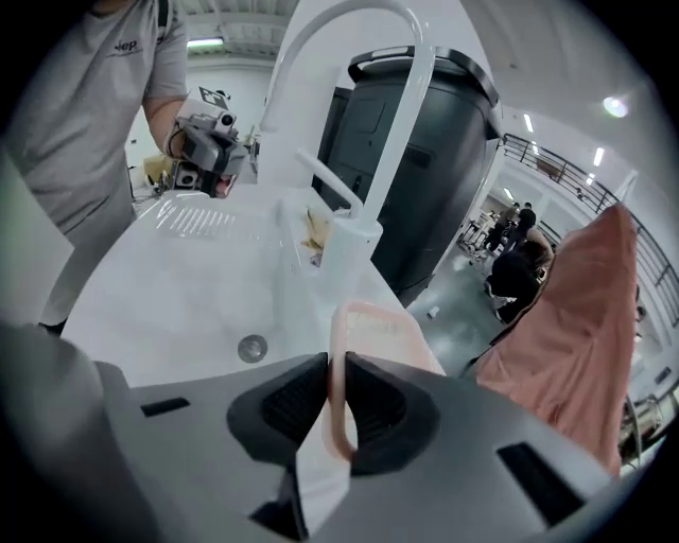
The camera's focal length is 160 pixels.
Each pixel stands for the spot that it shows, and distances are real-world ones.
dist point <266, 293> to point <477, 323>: 58 in
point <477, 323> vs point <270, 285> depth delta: 24 in
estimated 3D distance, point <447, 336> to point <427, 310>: 8 in
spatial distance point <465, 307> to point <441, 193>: 46 in
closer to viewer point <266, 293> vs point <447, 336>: point <266, 293>
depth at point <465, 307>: 44 in
